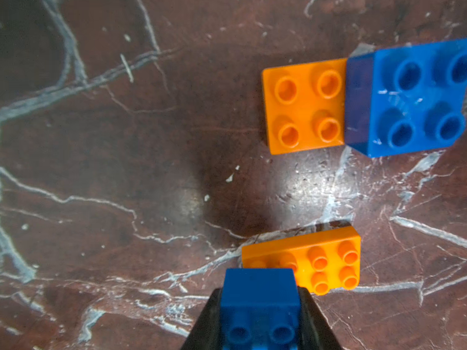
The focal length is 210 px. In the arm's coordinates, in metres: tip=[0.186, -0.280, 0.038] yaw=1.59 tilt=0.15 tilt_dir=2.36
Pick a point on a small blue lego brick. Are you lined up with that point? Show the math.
Small blue lego brick: pixel (259, 315)
Going straight down, the gripper lands at: (258, 296)
Gap right in the picture ≈ -0.001 m
Gap up in the picture ≈ 0.005 m (measured parallel to the ground, though from here the point appears below the landing spot)
Picture right, in the arm's axes = (cos(yaw), sin(yaw)) = (cos(1.59), sin(1.59)) = (-0.019, 1.000)
Picture up, in the arm's axes = (-sin(yaw), cos(yaw)) = (-1.000, -0.019)
Move = gap right · picture right + gap up · picture up = -0.001 · (-0.019, 1.000) + 0.005 · (-1.000, -0.019) = (-0.005, -0.001) m
Target = tip + move = (0.186, -0.280) + (-0.005, -0.001) = (0.181, -0.281) m
Length of the move = √((-0.005)² + (-0.001)²) = 0.005 m
Lined up (within 0.02 m)? 0.005 < 0.02, so yes
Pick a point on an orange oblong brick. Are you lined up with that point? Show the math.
Orange oblong brick: pixel (320, 260)
Going straight down, the gripper lands at: (258, 296)
Gap right in the picture ≈ 0.034 m
Gap up in the picture ≈ 0.003 m
Picture right, in the arm's axes = (cos(yaw), sin(yaw)) = (cos(1.59), sin(1.59)) = (-0.019, 1.000)
Picture up, in the arm's axes = (-sin(yaw), cos(yaw)) = (-1.000, -0.019)
Move = gap right · picture right + gap up · picture up = 0.034 · (-0.019, 1.000) + 0.003 · (-1.000, -0.019) = (-0.004, 0.034) m
Target = tip + move = (0.186, -0.280) + (-0.004, 0.034) = (0.182, -0.246) m
Length of the move = √((-0.004)² + 0.034²) = 0.034 m
Lined up (within 0.02 m)? 0.034 ≥ 0.02, so no
